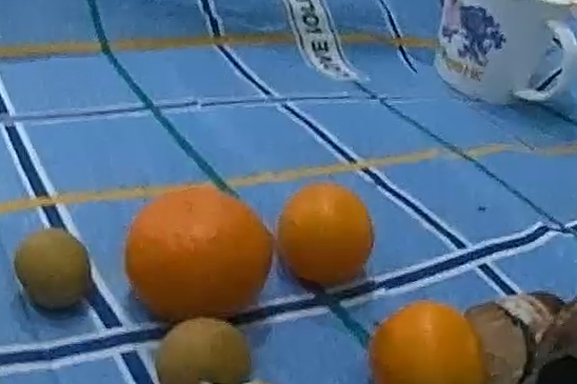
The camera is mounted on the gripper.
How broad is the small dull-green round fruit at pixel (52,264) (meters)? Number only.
0.024

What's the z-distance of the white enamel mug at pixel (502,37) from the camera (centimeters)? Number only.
41.0

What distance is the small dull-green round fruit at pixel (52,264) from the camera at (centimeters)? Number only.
19.7

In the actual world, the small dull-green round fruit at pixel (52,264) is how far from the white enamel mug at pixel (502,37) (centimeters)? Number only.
36.2

